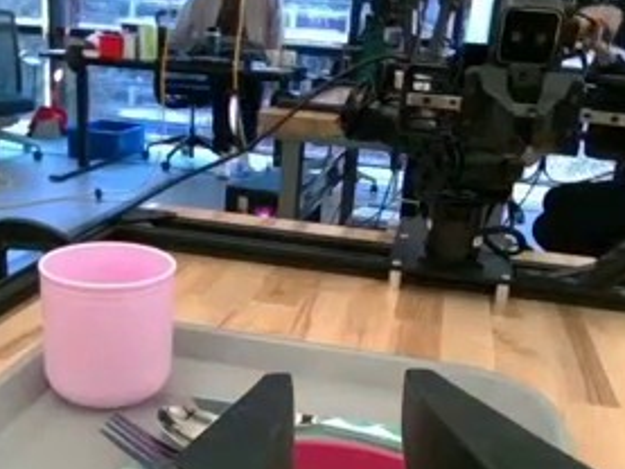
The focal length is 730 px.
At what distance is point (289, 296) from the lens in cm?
70.1

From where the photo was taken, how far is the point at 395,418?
48.7 centimetres

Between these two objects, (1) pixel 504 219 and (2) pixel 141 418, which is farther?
(1) pixel 504 219

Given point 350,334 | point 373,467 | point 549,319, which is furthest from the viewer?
point 549,319

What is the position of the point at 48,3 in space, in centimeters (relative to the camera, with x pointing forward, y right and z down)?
(475.5, -171.1, -149.3)

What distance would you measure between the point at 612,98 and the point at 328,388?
31.0 cm

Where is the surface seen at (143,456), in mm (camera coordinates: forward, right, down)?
(406, -96, 127)

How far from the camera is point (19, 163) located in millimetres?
4833

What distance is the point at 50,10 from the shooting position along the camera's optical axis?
4.775 meters

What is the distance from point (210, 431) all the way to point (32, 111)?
500.8 centimetres

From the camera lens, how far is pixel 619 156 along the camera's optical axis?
57.6 cm

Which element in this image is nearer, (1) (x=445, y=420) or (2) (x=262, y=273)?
(1) (x=445, y=420)

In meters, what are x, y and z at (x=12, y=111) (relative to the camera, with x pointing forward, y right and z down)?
(4.616, -1.904, -0.777)

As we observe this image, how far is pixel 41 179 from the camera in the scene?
4.473 m

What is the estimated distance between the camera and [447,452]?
82mm

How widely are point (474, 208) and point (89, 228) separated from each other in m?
0.406

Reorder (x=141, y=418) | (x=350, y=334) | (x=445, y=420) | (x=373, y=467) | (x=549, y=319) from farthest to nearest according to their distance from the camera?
(x=549, y=319) → (x=350, y=334) → (x=141, y=418) → (x=373, y=467) → (x=445, y=420)

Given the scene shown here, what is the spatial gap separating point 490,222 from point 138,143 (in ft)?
14.169

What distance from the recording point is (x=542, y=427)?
47.1cm

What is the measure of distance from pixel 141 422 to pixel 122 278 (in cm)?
10.1

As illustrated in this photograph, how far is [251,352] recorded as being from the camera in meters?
0.546

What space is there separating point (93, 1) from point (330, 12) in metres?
1.538
